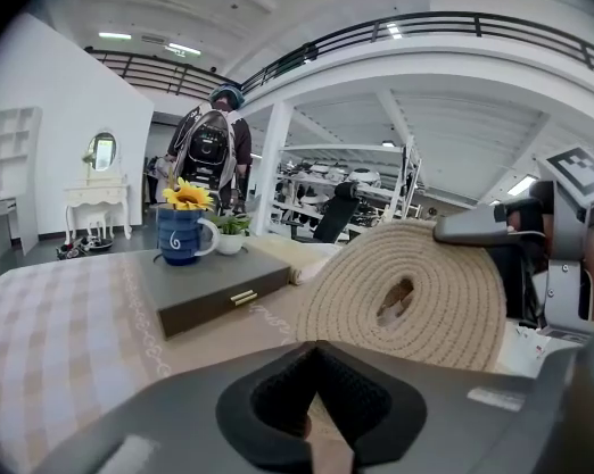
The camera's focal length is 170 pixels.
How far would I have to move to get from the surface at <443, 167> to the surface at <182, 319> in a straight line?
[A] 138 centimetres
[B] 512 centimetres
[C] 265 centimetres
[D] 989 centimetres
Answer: [B] 512 centimetres
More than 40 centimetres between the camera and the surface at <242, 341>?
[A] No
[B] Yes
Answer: [A] No
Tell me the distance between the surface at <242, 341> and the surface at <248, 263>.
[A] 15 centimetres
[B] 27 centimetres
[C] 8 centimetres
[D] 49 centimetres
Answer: [A] 15 centimetres
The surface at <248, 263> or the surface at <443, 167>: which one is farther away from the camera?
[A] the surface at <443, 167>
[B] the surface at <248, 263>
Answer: [A] the surface at <443, 167>
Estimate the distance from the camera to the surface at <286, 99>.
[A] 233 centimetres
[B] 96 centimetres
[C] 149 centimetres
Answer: [A] 233 centimetres
